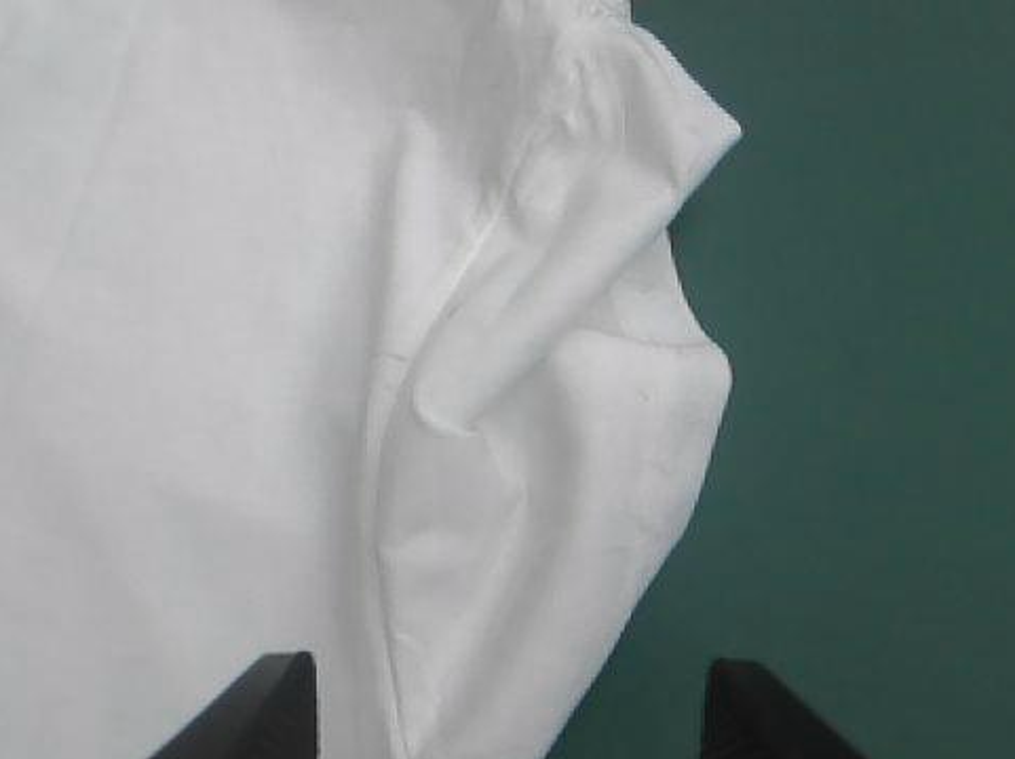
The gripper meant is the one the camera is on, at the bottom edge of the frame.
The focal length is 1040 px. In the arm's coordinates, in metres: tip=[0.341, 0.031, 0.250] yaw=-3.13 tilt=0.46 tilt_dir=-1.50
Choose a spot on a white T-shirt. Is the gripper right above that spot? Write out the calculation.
White T-shirt: at (258, 325)
Spot straight below the gripper: (514, 636)
Error right in the picture ≈ -0.076 m
Error up in the picture ≈ 0.086 m
Picture right, in the arm's axes = (cos(yaw), sin(yaw)) = (cos(-3.13), sin(-3.13)) = (-1.000, -0.012)
Picture up, in the arm's axes = (-sin(yaw), cos(yaw)) = (0.012, -1.000)
Move = error right × picture right + error up × picture up = -0.076 × (-1.000, -0.012) + 0.086 × (0.012, -1.000) = (0.077, -0.085) m
Goal = tip + move = (0.341, 0.031) + (0.077, -0.085) = (0.418, -0.054) m
Length of the move = √(0.077² + (-0.085)²) = 0.115 m
Lined up (within 0.02 m)? 0.115 ≥ 0.02, so no
